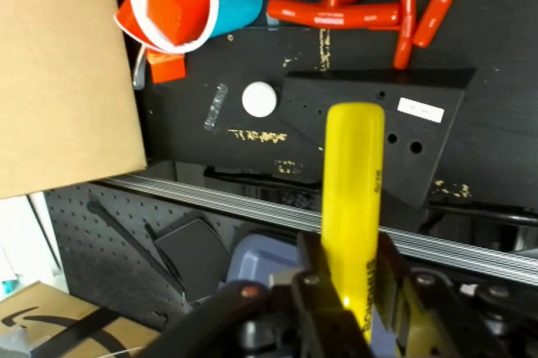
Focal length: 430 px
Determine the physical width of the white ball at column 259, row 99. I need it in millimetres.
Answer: Looks like 41 mm.
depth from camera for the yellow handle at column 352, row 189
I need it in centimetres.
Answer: Looks like 14.5 cm.
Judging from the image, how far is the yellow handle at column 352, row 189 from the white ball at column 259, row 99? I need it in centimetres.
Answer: Roughly 37.7 cm in a straight line.
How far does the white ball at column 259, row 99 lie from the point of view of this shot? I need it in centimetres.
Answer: It's 50.0 cm away.
